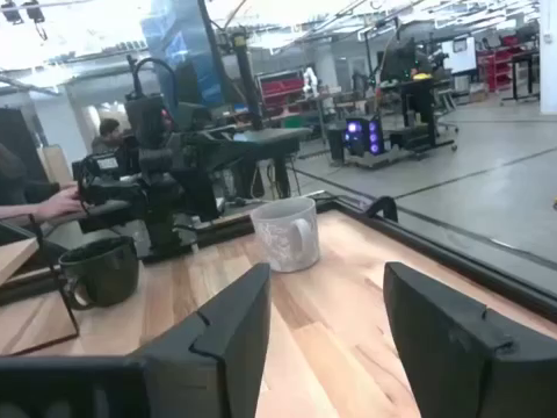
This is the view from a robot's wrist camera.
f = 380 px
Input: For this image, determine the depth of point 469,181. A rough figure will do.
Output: 342 cm
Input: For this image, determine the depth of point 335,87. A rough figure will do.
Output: 517 cm
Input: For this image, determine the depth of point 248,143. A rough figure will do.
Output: 115 cm
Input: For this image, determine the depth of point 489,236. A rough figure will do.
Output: 237 cm
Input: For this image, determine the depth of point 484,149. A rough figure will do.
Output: 435 cm
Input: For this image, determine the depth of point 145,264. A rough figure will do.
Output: 75 cm
